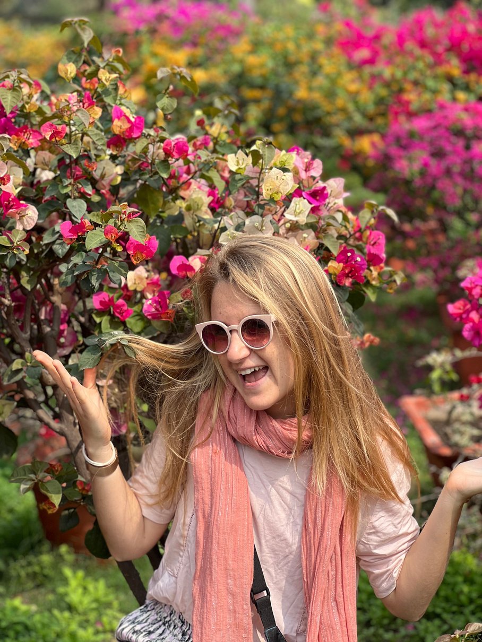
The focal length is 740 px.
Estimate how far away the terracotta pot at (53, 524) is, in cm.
313.1
